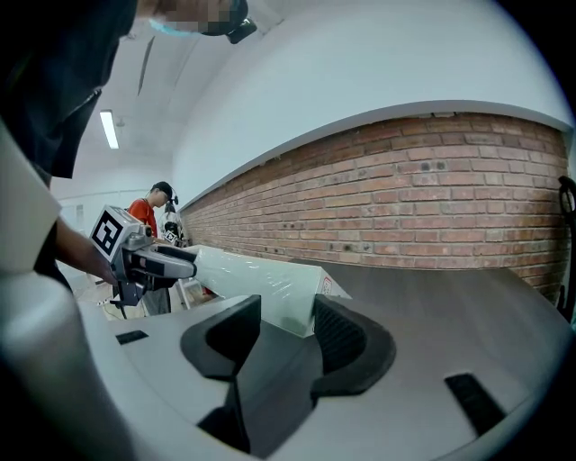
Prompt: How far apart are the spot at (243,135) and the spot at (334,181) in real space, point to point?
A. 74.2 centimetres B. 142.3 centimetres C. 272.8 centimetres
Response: A

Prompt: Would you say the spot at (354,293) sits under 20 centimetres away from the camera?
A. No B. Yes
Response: A

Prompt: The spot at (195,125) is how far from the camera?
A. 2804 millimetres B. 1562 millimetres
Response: B

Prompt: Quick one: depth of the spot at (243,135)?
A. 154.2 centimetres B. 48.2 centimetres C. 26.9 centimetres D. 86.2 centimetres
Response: D

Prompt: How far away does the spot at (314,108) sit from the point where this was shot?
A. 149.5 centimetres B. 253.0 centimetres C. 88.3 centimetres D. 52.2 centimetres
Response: D

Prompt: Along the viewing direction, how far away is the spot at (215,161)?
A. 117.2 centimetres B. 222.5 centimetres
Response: A

